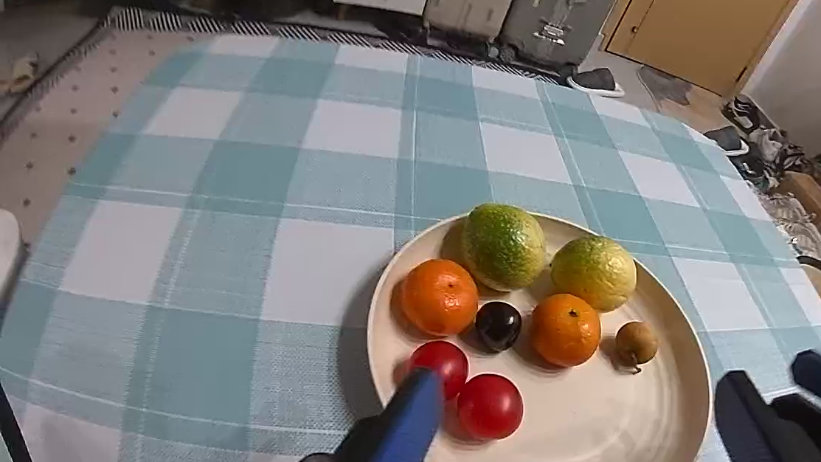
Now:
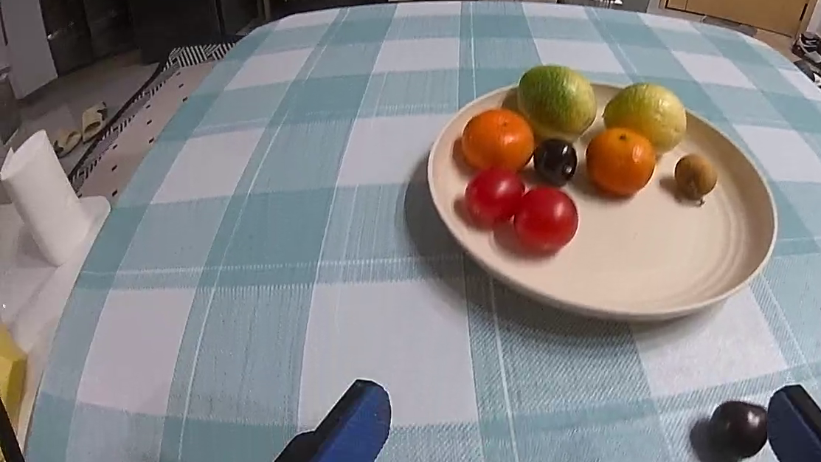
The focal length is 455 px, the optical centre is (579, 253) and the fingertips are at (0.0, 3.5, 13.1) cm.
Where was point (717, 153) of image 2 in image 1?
[659, 314]
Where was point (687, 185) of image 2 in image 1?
[627, 355]
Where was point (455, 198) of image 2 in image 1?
[393, 364]
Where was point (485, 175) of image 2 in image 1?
[426, 343]
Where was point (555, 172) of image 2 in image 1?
[498, 343]
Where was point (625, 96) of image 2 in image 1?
[577, 252]
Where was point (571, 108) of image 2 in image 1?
[520, 267]
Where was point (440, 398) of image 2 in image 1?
out of view
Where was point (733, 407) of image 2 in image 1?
out of view
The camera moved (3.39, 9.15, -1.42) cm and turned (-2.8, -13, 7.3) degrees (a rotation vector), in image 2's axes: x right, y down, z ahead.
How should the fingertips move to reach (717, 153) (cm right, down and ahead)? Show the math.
Match in image 1: (659, 314)
Lens distortion: small
With the camera's turn undone = (659, 314) rotated by (2.8, 13, -7.3) degrees = (777, 277)
Parallax in y = 277 - 153 = 124 px
Pixels from centre = 277 - 253 = 24 px
Depth = (focal length * move down - pixels from centre * move ahead) / parallax = (455 * 9.15 - 24 * (-1.42)) / 124 = (4163.25 - (-34.08)) / 124 = 4197.33 / 124 = 33.8 cm
Right of the camera: about 10.8 cm
Down from the camera: about -7.8 cm
Offset = (right, down, depth) - fingertips = (10.8, -7.8, 33.8) - (0.0, 3.5, 13.1) = (10.8, -11.3, 20.7) cm
Between the fingers? no
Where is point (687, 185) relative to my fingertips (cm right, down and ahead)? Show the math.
Match in image 1: (627, 355)
Lens distortion: small
With the camera's turn undone = (627, 355) rotated by (2.8, 13, -7.3) degrees = (747, 323)
Parallax in y = 323 - 185 = 138 px
Pixels from centre = 323 - 253 = 70 px
Depth = (focal length * move down - pixels from centre * move ahead) / parallax = (455 * 9.15 - 70 * (-1.42)) / 138 = (4163.25 - (-99.4)) / 138 = 4262.65 / 138 = 30.9 cm
Right of the camera: about 7.5 cm
Down from the camera: about -4.8 cm
Offset = (right, down, depth) - fingertips = (7.5, -4.8, 30.9) - (0.0, 3.5, 13.1) = (7.5, -8.3, 17.8) cm
Between the fingers? no
